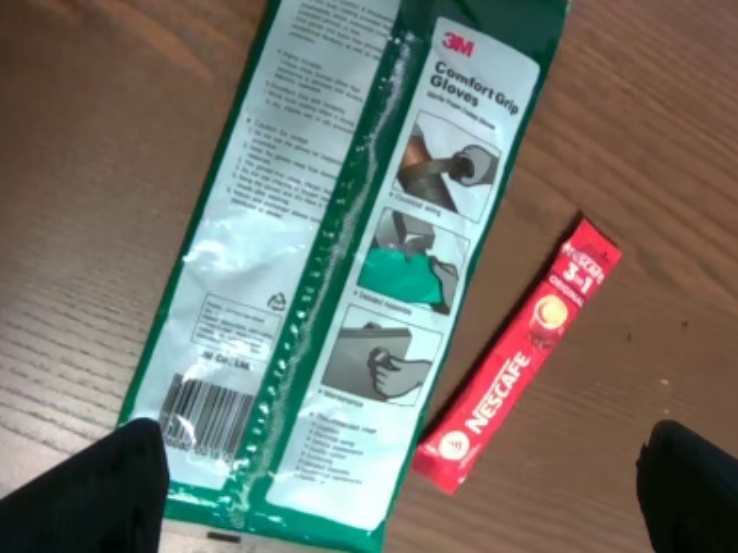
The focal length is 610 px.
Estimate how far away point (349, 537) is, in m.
0.292
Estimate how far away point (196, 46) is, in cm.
27.1
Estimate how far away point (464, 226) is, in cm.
29.5
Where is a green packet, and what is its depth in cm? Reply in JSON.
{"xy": [400, 61], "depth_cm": 28.1}
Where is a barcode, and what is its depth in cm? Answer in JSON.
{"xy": [208, 409], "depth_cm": 26.8}
